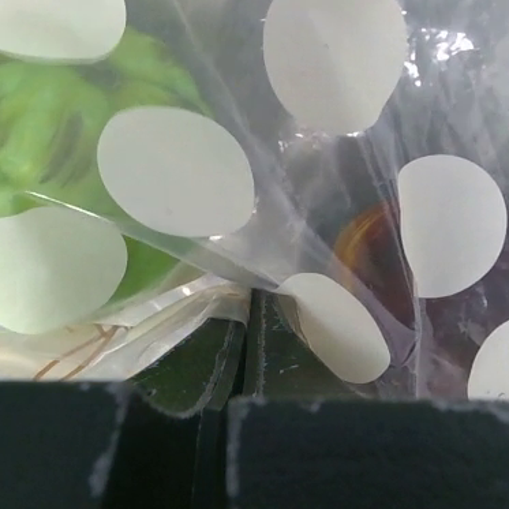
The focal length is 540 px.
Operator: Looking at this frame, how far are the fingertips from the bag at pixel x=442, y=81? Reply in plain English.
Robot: 82 mm in a straight line.
